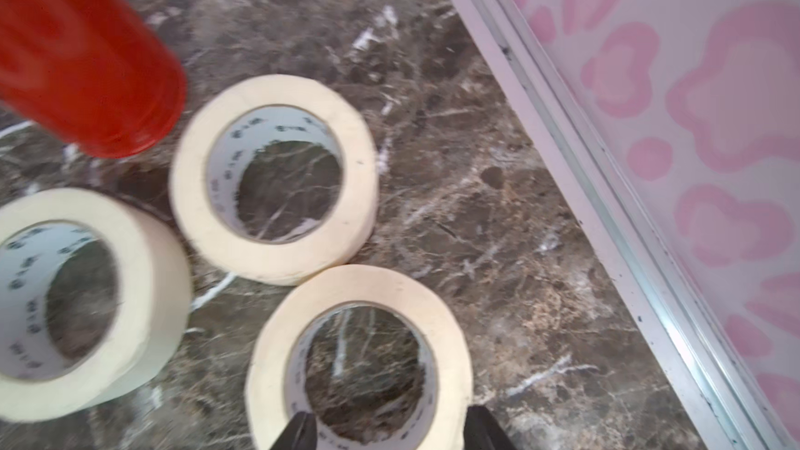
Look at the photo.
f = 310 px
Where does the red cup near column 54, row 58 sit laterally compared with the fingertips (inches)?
left: 6.3
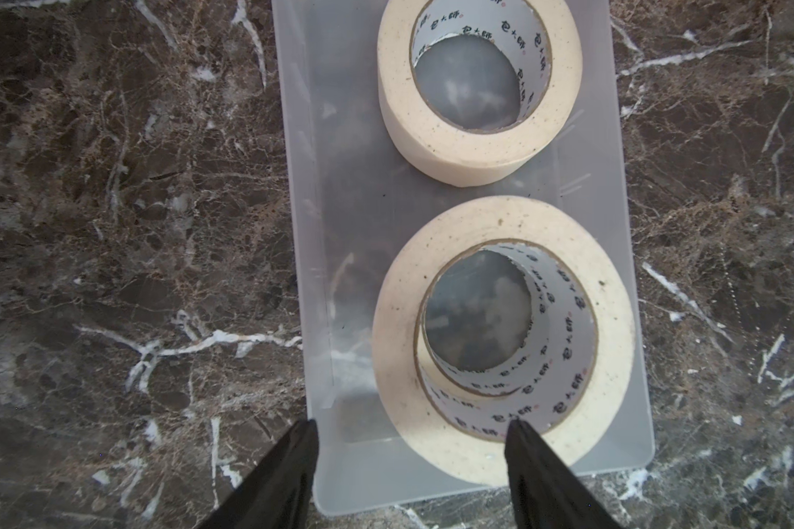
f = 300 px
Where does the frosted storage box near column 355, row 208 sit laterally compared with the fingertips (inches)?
left: 1.5
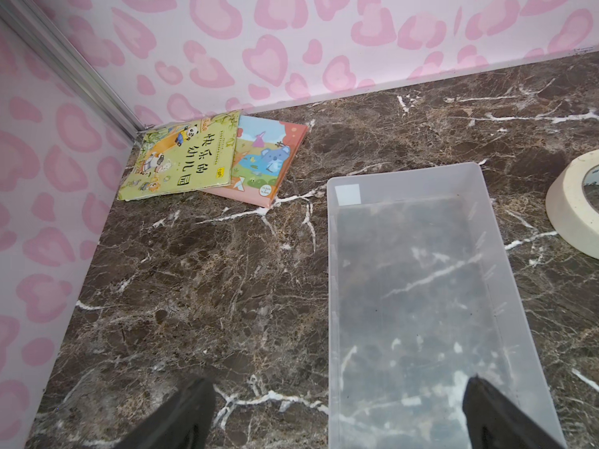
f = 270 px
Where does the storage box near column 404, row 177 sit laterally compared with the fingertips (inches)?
right: 3.0
